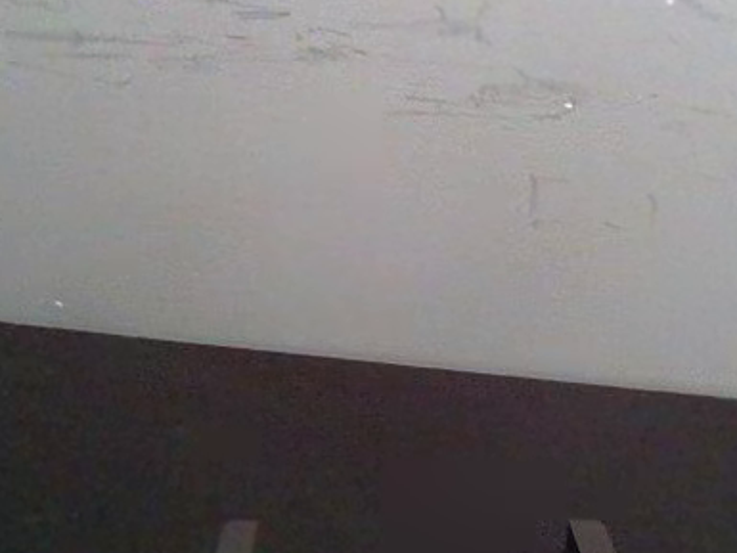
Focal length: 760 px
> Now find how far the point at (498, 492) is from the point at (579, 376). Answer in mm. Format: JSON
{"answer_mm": 120}
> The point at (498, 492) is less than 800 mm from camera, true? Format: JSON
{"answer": true}
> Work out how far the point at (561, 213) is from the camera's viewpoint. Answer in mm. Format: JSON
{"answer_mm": 385}
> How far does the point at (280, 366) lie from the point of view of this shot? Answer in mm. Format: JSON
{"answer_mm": 403}
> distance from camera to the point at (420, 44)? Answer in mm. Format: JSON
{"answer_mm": 353}
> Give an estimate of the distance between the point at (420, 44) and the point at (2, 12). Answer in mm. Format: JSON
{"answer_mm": 196}
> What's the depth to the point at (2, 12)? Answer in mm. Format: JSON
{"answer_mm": 358}
